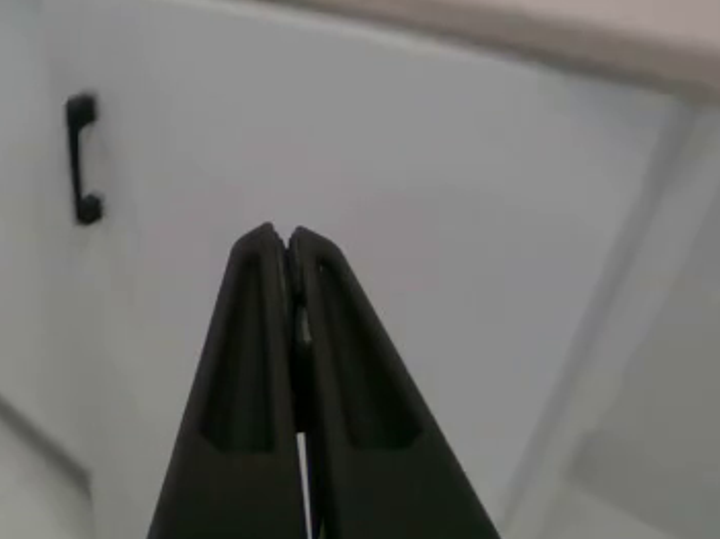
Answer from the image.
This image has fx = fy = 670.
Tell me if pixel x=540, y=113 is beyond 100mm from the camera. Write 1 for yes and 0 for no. 1
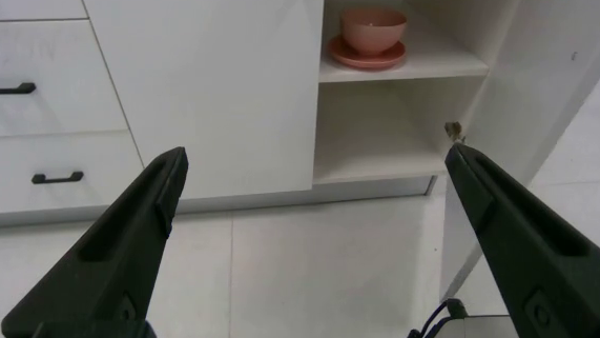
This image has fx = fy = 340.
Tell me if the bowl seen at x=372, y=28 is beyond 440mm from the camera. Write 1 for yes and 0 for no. 1
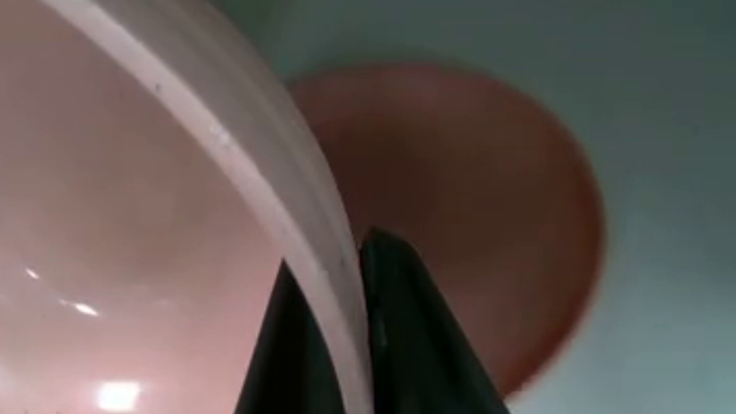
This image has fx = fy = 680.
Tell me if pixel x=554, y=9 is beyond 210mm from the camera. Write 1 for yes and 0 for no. 1
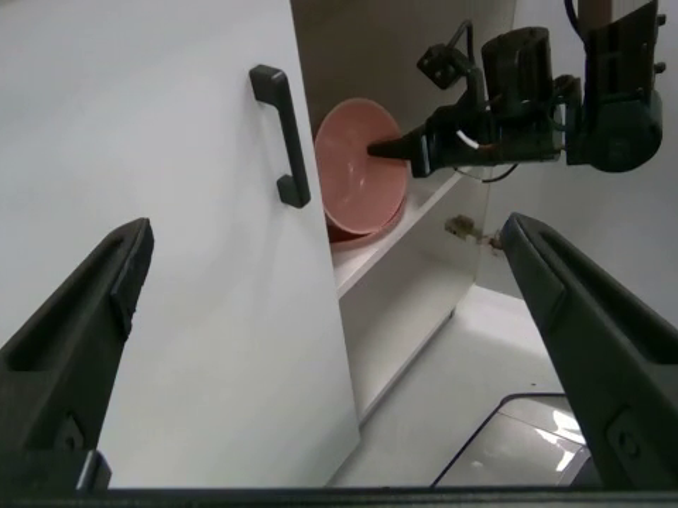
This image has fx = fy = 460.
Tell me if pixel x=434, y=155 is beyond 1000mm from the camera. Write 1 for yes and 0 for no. 0
